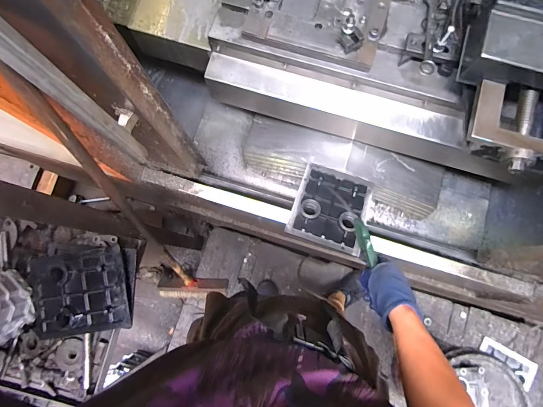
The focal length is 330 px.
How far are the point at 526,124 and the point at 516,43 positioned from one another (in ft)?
0.521

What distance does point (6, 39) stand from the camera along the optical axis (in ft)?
1.083

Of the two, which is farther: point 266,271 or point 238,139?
point 266,271

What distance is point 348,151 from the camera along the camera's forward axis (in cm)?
99.4

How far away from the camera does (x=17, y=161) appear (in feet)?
4.647

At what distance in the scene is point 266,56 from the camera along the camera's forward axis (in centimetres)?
84.3

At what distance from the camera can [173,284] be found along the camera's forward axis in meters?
1.325

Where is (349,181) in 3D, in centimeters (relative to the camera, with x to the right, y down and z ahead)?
(23.0, -6.4, 96.4)

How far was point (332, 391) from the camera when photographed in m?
0.334

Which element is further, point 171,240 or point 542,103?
point 171,240

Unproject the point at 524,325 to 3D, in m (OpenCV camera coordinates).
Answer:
(0.974, 0.470, 1.260)

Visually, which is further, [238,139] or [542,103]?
[238,139]

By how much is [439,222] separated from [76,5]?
3.749 ft

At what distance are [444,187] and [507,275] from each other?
352 millimetres

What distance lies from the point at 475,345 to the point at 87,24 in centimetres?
151.5

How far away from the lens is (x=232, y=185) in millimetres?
1046

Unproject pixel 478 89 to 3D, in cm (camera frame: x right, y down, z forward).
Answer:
(43.0, -23.7, 68.0)

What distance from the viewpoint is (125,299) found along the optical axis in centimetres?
83.4

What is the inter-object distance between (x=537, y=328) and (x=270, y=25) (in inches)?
56.75

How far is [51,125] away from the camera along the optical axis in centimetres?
51.7

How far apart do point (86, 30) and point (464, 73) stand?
0.690 meters

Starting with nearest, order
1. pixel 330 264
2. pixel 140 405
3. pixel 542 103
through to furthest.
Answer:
pixel 140 405 < pixel 542 103 < pixel 330 264

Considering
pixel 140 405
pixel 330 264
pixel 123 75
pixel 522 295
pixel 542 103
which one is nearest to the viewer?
pixel 140 405
